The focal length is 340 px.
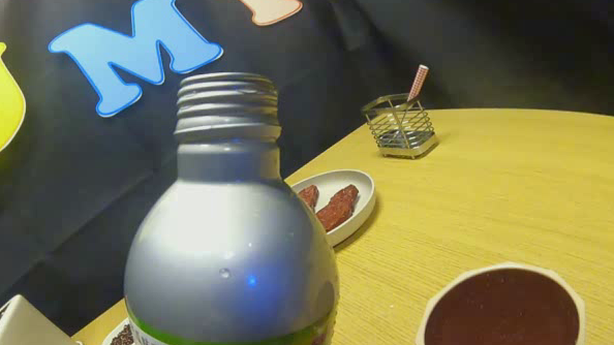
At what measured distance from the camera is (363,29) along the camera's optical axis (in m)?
0.997

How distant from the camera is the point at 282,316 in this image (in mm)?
71

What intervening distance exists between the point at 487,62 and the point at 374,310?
0.785 m

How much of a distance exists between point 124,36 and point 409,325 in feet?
2.629

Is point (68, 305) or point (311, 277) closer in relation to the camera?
point (311, 277)

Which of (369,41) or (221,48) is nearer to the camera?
(221,48)

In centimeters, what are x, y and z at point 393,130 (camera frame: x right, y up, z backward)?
(16.3, 9.6, -62.6)

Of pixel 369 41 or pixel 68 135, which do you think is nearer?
pixel 68 135

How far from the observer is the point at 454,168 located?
48.7cm

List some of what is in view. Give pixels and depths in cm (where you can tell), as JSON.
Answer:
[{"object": "silver bottle", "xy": [233, 284], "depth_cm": 6.9}, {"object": "wooden table", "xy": [549, 182]}, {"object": "wire holder", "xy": [400, 127]}]

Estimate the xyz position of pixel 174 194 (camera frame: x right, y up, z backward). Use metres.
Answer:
(-0.035, -0.006, -0.084)

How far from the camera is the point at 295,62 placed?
2.822ft

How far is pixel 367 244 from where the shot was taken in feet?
1.275

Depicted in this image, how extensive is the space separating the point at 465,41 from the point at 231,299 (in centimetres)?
93.2

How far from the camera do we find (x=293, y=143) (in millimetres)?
835

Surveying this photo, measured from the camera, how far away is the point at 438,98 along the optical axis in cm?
92.5

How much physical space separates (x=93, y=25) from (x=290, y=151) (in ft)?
1.944

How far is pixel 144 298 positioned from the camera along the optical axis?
0.070 m
